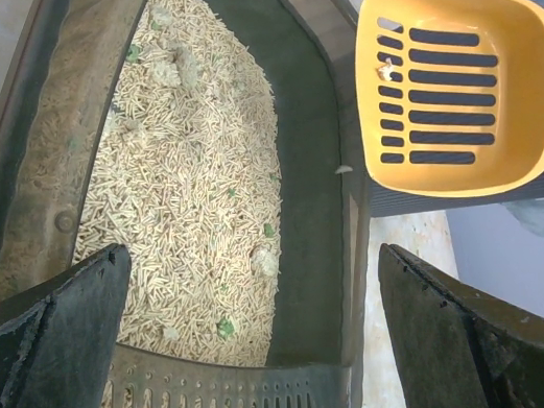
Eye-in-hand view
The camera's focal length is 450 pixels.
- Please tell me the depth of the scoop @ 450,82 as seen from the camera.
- Roughly 24.0 centimeters.
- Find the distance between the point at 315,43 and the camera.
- Roughly 38.6 centimeters.
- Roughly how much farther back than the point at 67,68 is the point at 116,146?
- Roughly 8.7 centimeters.
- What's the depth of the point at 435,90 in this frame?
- Roughly 23.8 centimeters.
